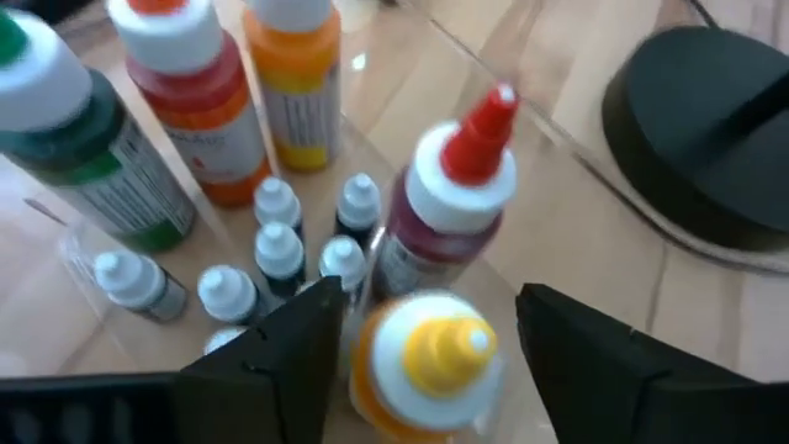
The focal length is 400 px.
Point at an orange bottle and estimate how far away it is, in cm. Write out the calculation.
Pixel: (296, 80)
Opposite edges: (260, 86), (339, 86)
Size in the image = 339 − 260 = 79 px
Real size ≈ 3.1 cm
Depth = focal length × real size / size in the image = 400 × 3.1 / 79 = 15.7 cm
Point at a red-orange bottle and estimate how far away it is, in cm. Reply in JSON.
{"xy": [196, 105], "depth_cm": 12.9}
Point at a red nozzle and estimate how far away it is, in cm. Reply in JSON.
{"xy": [474, 151], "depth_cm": 9.0}
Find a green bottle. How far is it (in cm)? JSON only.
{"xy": [74, 141], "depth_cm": 11.2}
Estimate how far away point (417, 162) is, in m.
0.100
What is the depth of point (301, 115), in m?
0.166
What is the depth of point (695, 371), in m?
0.061
